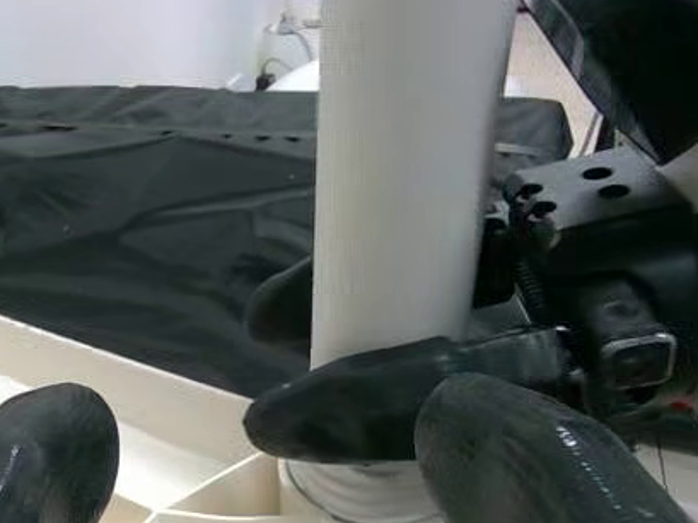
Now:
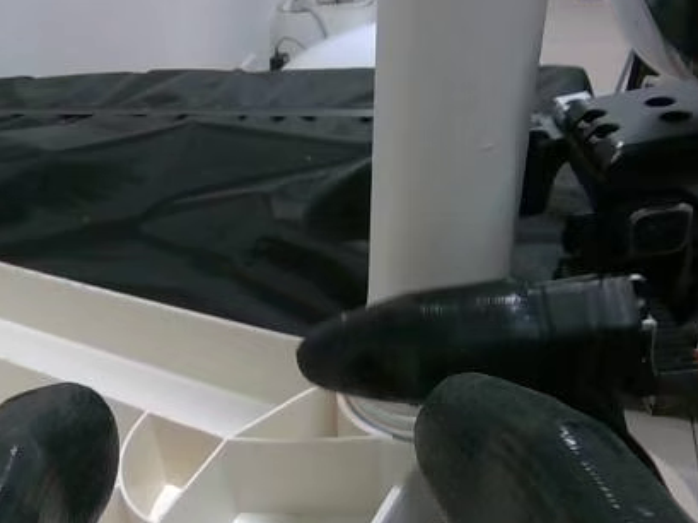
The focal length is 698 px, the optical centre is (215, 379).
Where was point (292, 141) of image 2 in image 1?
[273, 166]
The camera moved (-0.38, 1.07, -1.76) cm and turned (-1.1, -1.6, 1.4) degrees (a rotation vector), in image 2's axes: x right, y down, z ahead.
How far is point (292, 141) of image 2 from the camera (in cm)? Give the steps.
Match in image 1: (273, 166)
Lens distortion: small
Corrected for the turn = (273, 166) rotated by (1.1, 1.6, -1.4) degrees = (288, 149)
Parallax in y = 149 − 141 = 8 px, too small to triangulate
Depth ≈ 37.7 cm
